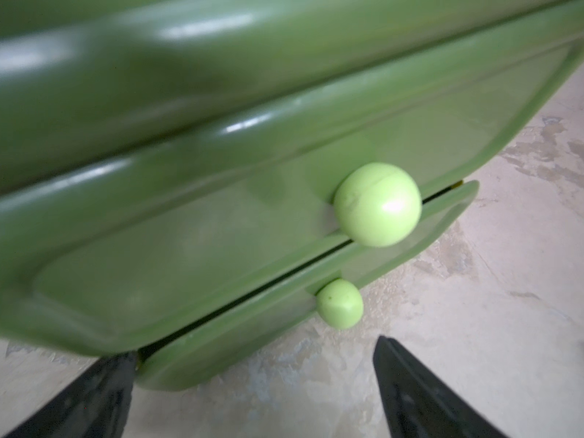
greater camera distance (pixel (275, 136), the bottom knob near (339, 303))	The bottom knob near (339, 303).
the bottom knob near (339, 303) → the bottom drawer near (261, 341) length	5.3 centimeters.
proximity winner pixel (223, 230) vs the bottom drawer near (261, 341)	Pixel (223, 230).
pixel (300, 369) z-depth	15.2 centimeters.
